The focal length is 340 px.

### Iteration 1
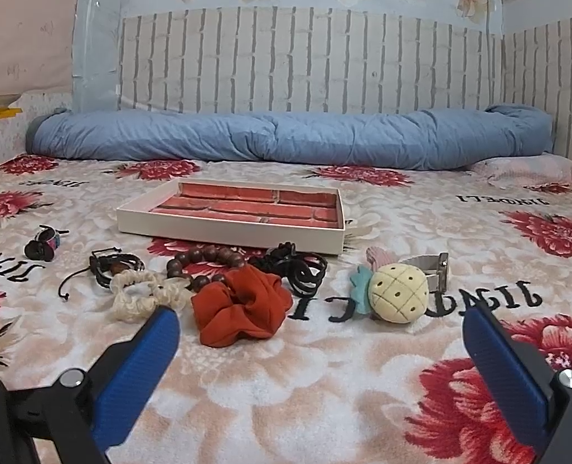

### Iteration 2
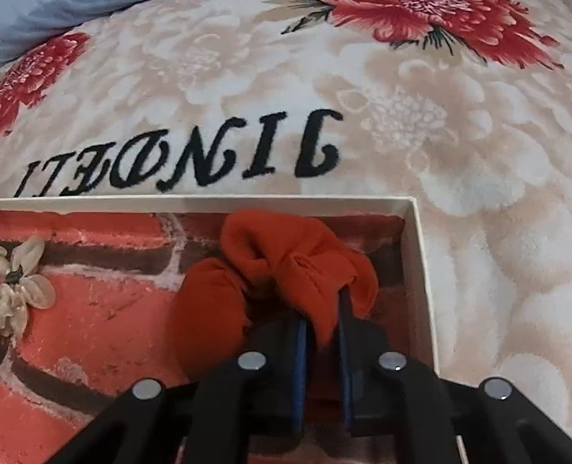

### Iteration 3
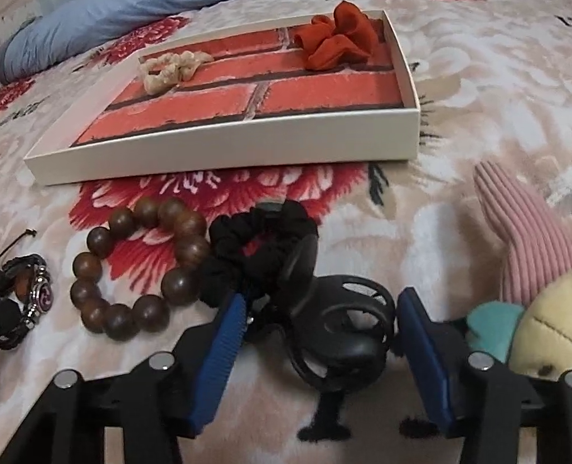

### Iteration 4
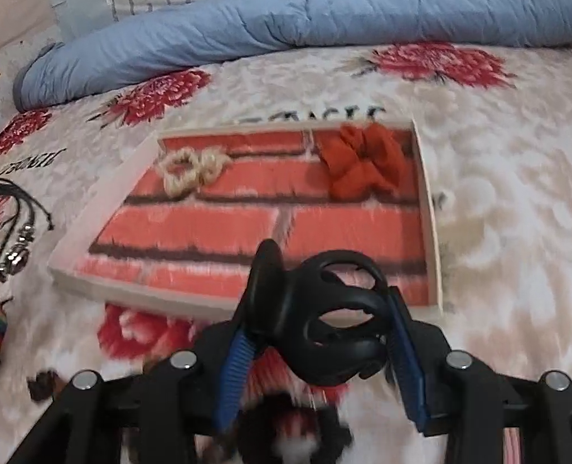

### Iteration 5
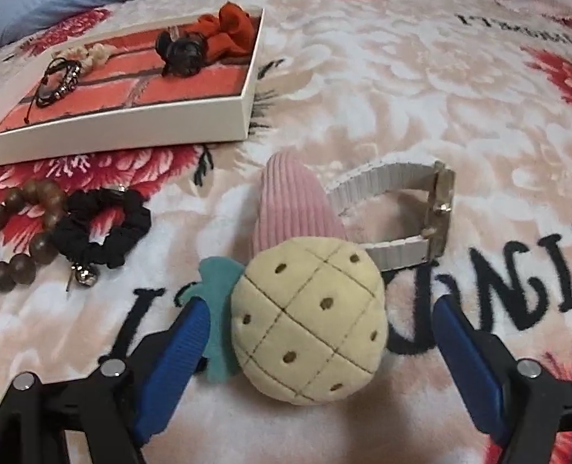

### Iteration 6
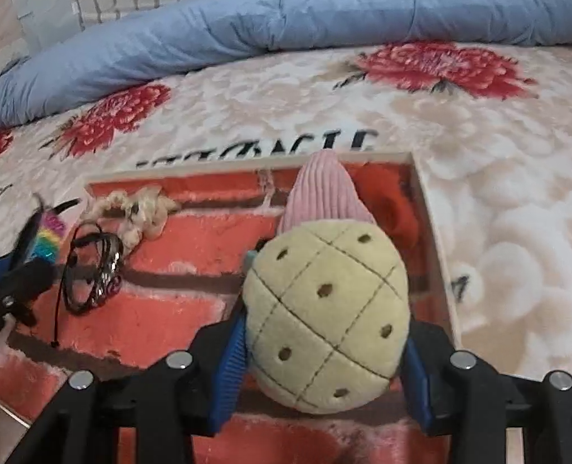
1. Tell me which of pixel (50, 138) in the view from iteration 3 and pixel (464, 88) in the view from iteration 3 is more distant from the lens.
Pixel (50, 138) in the view from iteration 3.
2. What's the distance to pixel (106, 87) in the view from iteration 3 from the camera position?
Depth: 35.1 centimetres.
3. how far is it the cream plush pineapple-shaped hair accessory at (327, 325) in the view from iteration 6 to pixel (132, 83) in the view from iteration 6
Estimated: 73.2 centimetres.
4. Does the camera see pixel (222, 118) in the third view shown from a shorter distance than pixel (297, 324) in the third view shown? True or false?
false
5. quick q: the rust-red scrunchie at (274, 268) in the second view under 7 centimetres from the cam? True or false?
false
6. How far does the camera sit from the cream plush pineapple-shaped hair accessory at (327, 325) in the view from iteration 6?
Looks like 9.0 centimetres.
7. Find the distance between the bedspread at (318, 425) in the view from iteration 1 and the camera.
About 18.6 centimetres.
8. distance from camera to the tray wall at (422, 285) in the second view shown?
Its depth is about 12.2 centimetres.
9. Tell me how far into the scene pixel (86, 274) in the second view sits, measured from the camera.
That's 17.8 centimetres.
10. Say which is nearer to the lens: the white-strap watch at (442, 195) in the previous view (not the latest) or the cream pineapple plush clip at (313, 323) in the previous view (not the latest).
It's the cream pineapple plush clip.
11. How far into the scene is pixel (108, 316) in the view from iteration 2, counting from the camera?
16.4 centimetres.
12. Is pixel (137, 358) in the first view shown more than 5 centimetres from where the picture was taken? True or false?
true
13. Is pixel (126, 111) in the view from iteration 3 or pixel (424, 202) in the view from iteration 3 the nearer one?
Pixel (424, 202) in the view from iteration 3.
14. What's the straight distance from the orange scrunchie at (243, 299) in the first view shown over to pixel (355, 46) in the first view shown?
About 138.6 centimetres.
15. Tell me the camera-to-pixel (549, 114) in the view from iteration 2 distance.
That's 18.5 centimetres.
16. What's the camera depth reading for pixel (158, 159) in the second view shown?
Approximately 21.6 centimetres.
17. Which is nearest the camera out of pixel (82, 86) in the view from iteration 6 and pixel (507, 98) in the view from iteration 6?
It's pixel (507, 98) in the view from iteration 6.
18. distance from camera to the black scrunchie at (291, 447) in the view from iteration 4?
Close to 17.3 centimetres.
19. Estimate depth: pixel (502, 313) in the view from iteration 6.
16.6 centimetres from the camera.
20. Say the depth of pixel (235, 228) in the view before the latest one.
Its depth is about 18.9 centimetres.
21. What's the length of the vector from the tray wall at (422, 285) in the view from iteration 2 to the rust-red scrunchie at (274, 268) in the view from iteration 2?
They're about 5.6 centimetres apart.
